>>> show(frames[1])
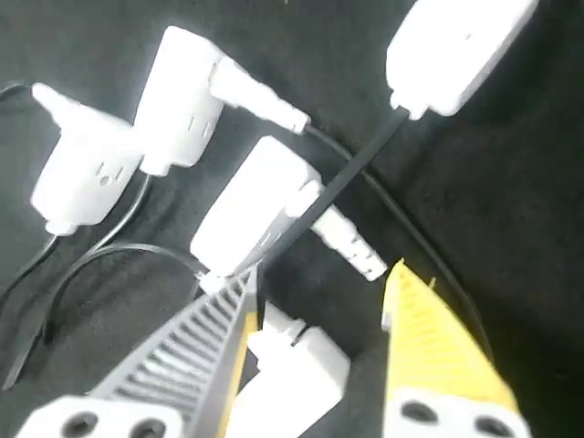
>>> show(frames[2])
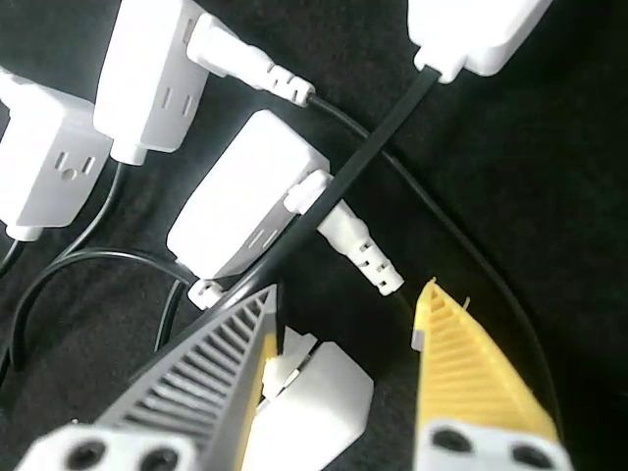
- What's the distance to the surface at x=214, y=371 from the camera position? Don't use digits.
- Nine centimetres
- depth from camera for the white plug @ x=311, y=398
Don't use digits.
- Twelve centimetres
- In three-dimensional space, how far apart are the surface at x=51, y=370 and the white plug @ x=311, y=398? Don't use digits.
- Twelve centimetres
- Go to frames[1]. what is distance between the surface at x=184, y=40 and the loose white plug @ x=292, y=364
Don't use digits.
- Twelve centimetres
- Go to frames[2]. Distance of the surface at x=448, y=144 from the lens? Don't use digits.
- Thirteen centimetres
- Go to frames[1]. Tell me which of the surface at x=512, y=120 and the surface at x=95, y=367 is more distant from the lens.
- The surface at x=95, y=367
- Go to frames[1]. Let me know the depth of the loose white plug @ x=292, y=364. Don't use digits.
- Fourteen centimetres
